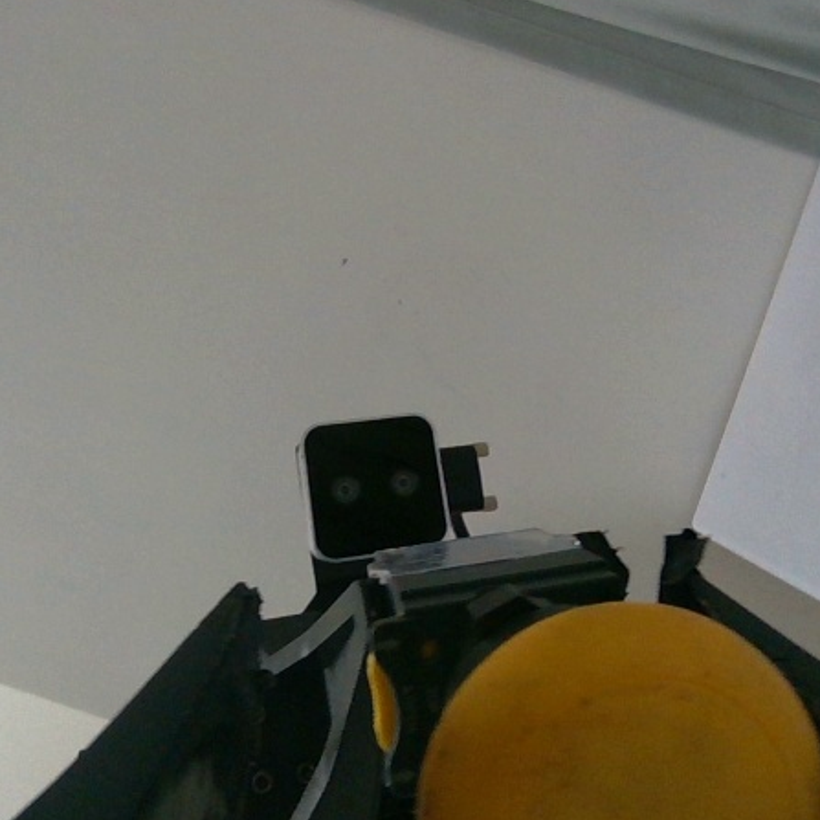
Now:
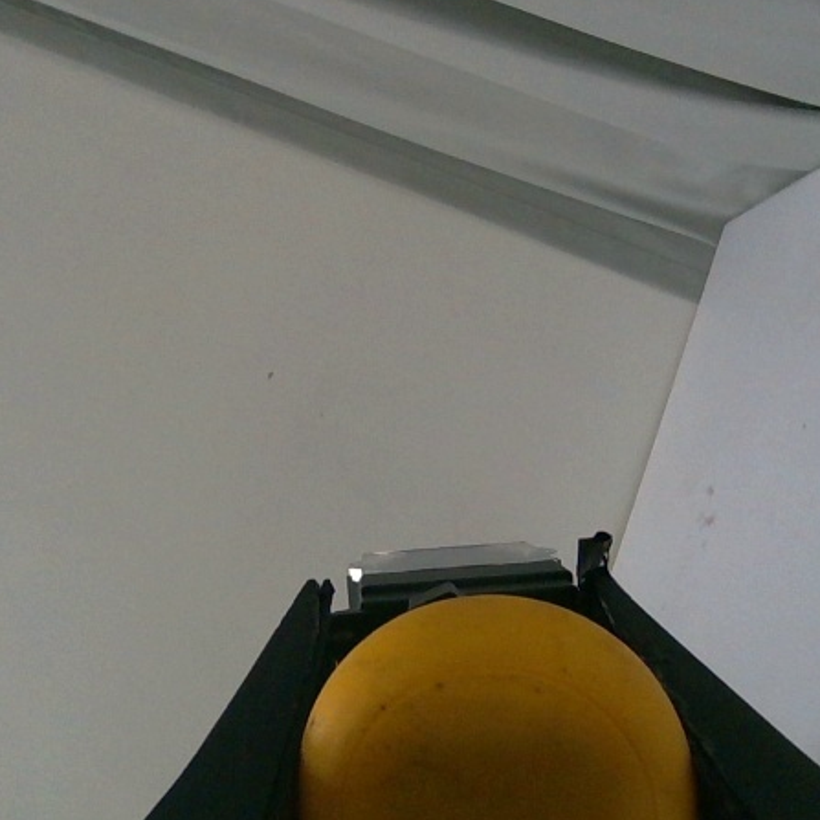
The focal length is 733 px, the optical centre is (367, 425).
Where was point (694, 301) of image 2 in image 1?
[815, 158]
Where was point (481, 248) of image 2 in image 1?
[572, 109]
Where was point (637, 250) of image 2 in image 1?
[751, 101]
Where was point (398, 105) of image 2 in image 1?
out of view
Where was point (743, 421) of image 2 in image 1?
out of view
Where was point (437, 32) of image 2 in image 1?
out of view
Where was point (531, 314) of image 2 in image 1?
[628, 182]
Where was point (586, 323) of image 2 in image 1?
[690, 189]
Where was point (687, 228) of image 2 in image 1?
[810, 71]
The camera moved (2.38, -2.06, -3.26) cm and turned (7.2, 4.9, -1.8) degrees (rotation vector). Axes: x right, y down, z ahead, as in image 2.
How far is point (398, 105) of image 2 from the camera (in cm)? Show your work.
In image 1: out of view, so can't triangulate
Estimated depth: about 73.3 cm
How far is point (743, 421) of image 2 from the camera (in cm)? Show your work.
In image 1: out of view, so can't triangulate
Estimated depth: about 66.6 cm
